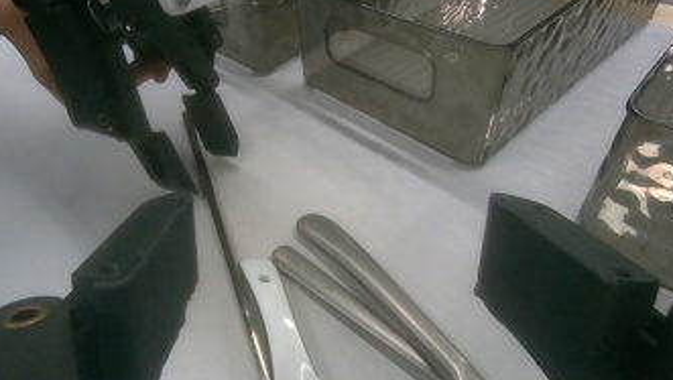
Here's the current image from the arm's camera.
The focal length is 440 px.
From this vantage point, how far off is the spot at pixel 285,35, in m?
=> Somewhere near 0.340 m.
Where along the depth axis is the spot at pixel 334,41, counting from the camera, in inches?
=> Roughly 11.1 in from the viewpoint.
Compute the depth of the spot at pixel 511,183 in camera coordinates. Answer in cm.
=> Depth: 25.6 cm.
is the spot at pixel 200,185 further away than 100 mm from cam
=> Yes
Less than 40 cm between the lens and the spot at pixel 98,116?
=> Yes
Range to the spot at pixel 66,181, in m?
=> Looks like 0.268 m.
